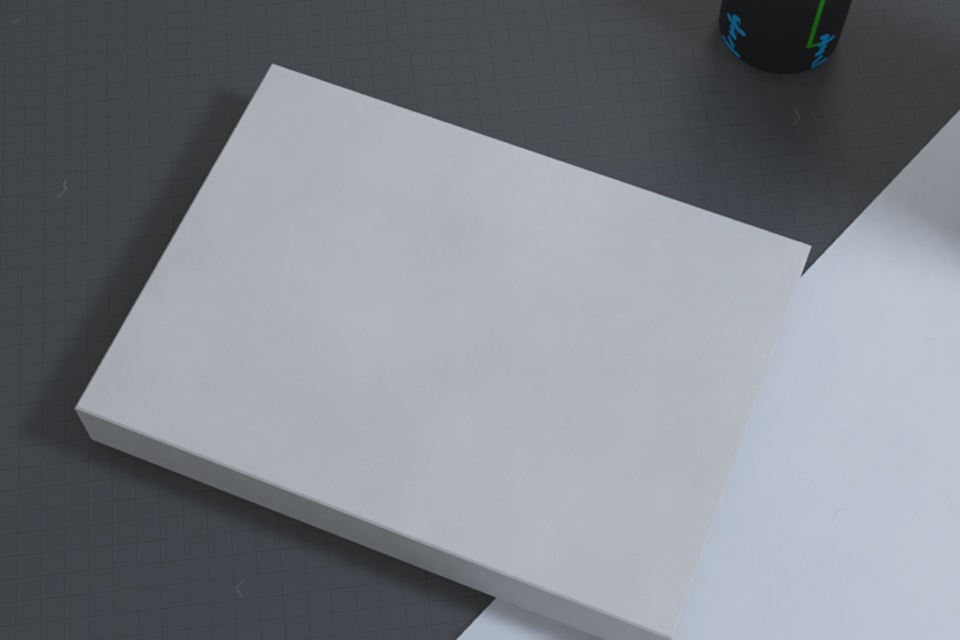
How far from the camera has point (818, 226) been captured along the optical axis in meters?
0.64

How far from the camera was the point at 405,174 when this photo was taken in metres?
0.62

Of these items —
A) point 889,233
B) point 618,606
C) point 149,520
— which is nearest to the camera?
point 618,606

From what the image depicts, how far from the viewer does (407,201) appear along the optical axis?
0.61 meters

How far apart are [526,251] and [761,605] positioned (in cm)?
15.7

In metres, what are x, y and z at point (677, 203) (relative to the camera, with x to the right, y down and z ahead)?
(0.077, -0.045, 0.610)

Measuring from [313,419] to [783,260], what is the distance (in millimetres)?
188

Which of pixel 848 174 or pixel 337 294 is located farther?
pixel 848 174

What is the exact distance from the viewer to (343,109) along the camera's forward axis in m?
0.63

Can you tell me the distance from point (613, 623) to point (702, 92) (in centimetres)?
24.7

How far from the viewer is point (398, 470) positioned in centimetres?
55.8

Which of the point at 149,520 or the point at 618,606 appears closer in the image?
the point at 618,606

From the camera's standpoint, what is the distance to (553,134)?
66.3 centimetres

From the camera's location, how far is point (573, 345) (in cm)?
58.1

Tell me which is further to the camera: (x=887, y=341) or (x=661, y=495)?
(x=887, y=341)

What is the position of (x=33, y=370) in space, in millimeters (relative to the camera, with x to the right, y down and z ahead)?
(-174, 20, 611)

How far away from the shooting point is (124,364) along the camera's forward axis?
1.893 feet

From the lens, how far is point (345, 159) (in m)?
0.62

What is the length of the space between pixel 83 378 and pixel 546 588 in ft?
0.67

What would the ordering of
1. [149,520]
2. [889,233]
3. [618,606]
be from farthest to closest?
1. [889,233]
2. [149,520]
3. [618,606]

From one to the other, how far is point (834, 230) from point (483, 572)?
0.696 ft

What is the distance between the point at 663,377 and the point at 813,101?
0.549ft

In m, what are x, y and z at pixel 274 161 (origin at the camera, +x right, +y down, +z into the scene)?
(-0.081, -0.062, 0.618)
